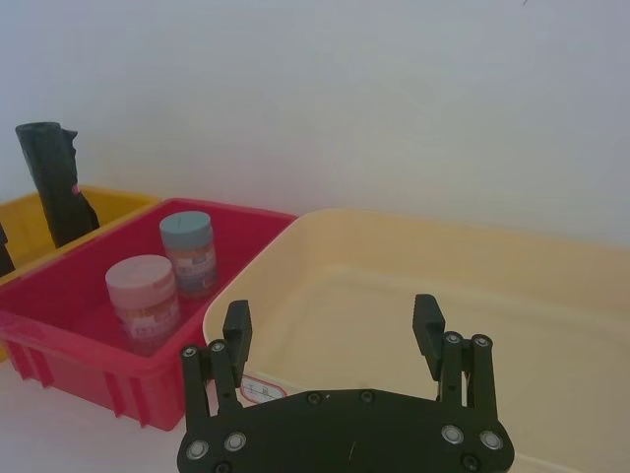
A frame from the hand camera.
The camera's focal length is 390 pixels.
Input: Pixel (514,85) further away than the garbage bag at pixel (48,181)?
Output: Nope.
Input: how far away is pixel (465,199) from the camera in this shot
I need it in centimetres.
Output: It's 39.7 cm away.
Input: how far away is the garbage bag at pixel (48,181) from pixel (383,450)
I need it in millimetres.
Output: Close to 458 mm.
